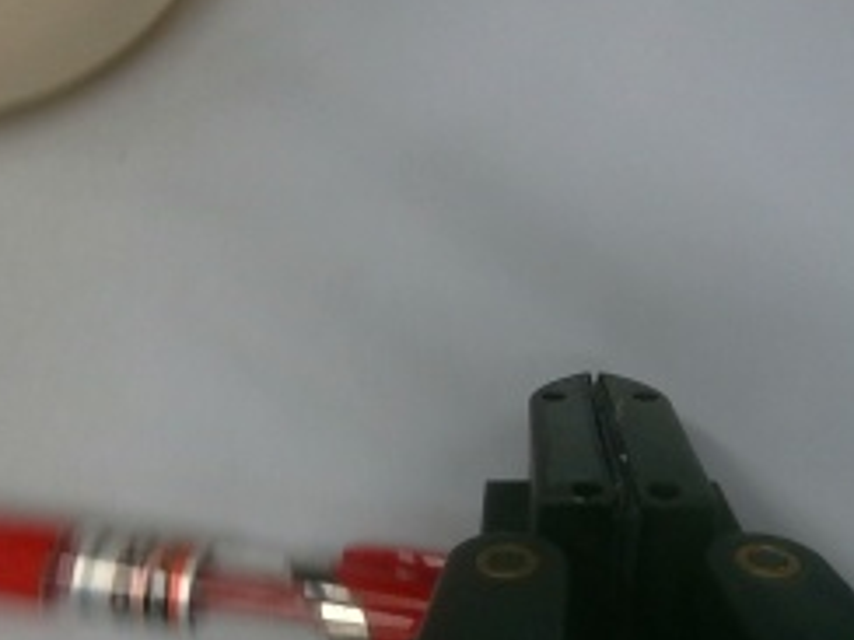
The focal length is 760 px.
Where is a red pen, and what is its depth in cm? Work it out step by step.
Position in the image: (40, 561)
Endpoints: (103, 609), (110, 525)
Span in the image = sqrt((110 - 103)^2 + (609 - 525)^2) = 84 px
True span ≈ 1.2 cm
Depth = focal length * true span / span in the image = 760 * 1.2 / 84 = 10.9 cm
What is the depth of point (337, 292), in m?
0.12
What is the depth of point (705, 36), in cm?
14.3
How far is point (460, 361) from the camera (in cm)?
11.9
